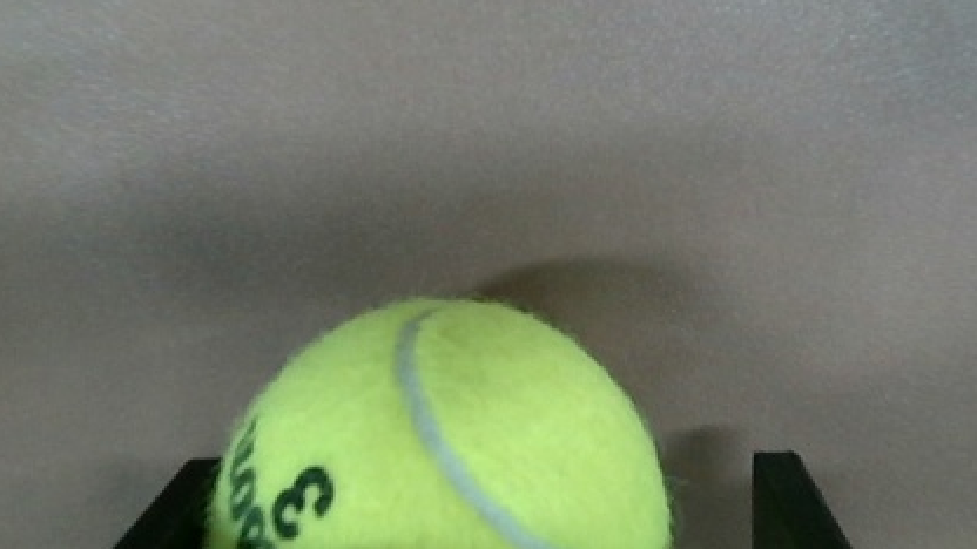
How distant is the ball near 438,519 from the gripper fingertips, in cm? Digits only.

5.8

